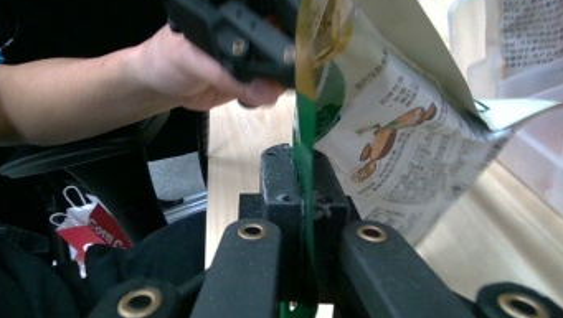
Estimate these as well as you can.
Query: Please tell me whether the bag at (393,147) or the spot at pixel (377,78) is farther from the camera.
Result: bag at (393,147)
Query: So how far away from us is the spot at pixel (55,145) in this picture? (in centimeters) A rough figure will do.
Result: 39
Query: Distance of the spot at pixel (375,152) from the lens? (in centimeters) A rough figure will do.
Result: 13
